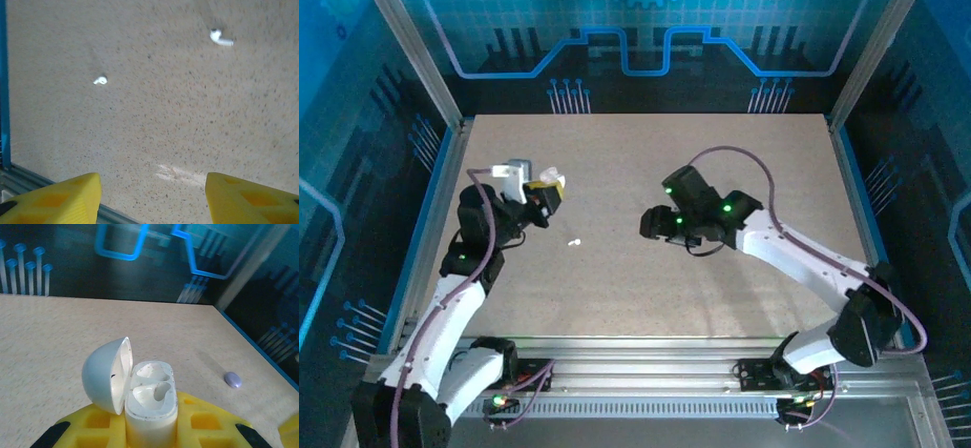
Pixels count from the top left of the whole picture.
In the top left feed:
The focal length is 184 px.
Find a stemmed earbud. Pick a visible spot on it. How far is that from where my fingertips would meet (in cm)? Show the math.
Where the fingertips would meet: pixel (153, 181), depth ≈ 9.3 cm
Stemmed earbud: pixel (217, 37), depth ≈ 22.9 cm
Ahead = object depth − fingertip depth = 22.9 − 9.3 = 13.6 cm
Right of the fingertips ≈ 8.3 cm
Down from the fingertips ≈ -13.1 cm
Distance = √(ahead² + right² + down²) = √(13.6² + 8.3² + (-13.1)²) = 20.6 cm
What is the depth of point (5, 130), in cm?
56.8
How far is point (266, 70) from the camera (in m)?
0.212
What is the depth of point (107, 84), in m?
0.332
